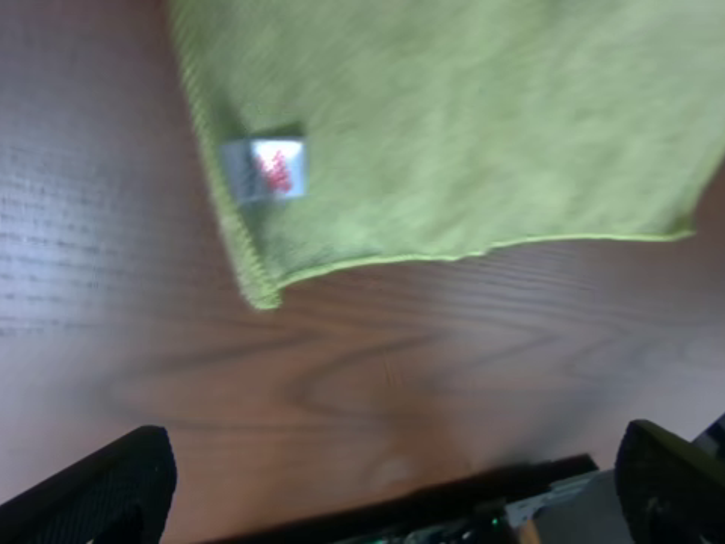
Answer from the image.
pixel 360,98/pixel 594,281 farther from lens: Pixel 594,281.
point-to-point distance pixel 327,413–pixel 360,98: 188 mm.
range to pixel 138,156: 155 mm.
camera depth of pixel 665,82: 224 mm.
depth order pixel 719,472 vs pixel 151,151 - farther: Pixel 151,151.
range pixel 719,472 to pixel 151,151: 160 mm.
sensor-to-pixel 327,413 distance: 290 mm.
